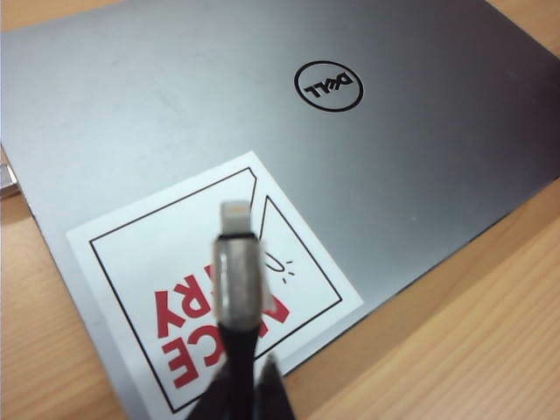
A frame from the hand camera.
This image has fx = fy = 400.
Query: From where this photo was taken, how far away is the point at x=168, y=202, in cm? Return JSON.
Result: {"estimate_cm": 17.8}
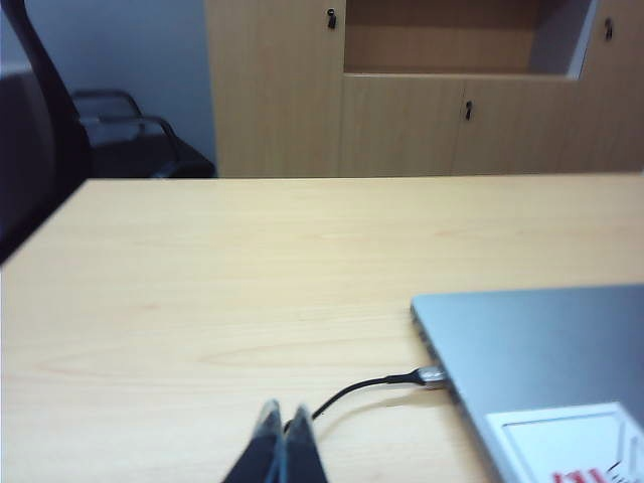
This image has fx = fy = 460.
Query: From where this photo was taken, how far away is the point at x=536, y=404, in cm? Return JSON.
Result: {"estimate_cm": 29.1}
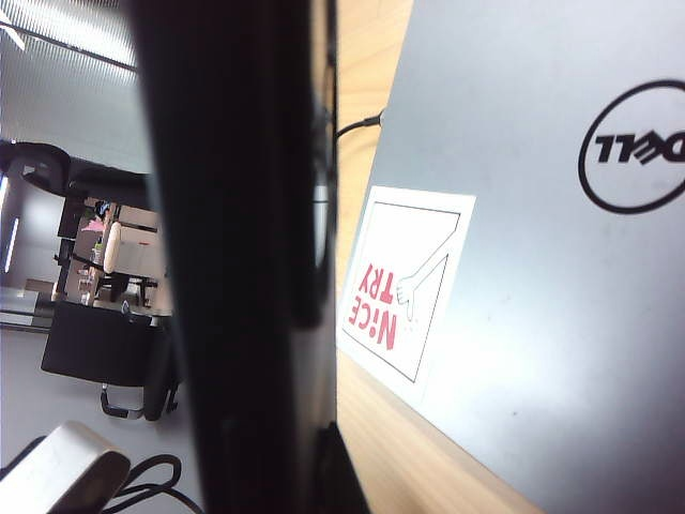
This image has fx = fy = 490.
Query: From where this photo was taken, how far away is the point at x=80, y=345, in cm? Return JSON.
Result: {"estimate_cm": 243.8}
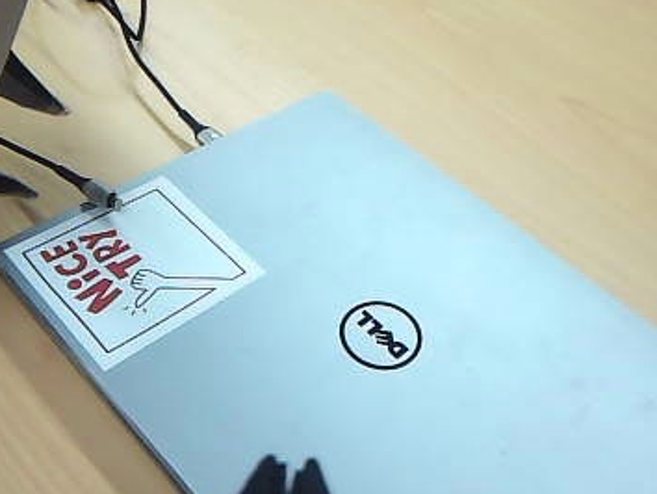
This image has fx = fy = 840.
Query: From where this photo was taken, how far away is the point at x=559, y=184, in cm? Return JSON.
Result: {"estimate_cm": 53.5}
